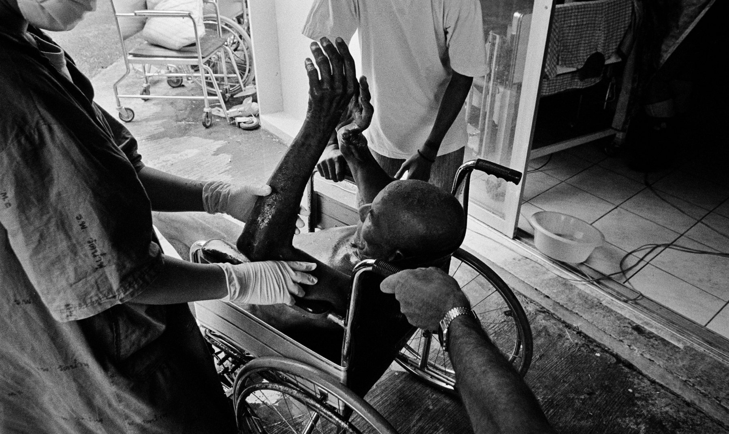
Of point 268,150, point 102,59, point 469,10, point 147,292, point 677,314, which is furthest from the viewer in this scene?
point 102,59

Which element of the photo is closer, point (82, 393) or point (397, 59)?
point (82, 393)

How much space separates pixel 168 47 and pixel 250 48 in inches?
46.9

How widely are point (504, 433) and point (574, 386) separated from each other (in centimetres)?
164

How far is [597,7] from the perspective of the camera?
3.31 metres

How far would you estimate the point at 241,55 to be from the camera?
20.5ft

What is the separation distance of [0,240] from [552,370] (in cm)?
222

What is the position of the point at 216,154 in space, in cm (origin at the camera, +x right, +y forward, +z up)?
(-139, 453, 59)

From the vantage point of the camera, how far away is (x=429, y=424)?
2.03m

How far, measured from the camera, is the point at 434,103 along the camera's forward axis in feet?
7.30

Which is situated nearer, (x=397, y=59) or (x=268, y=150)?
(x=397, y=59)

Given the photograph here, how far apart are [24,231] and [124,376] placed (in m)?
0.44

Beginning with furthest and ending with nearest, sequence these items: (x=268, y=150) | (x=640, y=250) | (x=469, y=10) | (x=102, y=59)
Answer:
(x=102, y=59) > (x=268, y=150) > (x=640, y=250) > (x=469, y=10)

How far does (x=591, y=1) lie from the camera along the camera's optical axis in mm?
3439

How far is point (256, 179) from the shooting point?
4.09 meters

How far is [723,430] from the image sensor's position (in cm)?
204

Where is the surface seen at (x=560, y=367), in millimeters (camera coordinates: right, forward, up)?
(946, 2320, -728)

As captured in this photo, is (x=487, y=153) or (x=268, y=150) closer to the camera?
(x=487, y=153)

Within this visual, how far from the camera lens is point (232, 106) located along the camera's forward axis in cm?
559

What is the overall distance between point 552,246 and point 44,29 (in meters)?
2.71

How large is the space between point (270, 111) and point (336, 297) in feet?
12.9

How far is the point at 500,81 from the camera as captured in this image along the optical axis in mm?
2943

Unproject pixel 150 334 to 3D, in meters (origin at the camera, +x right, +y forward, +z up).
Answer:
(-0.52, 1.17, -0.29)
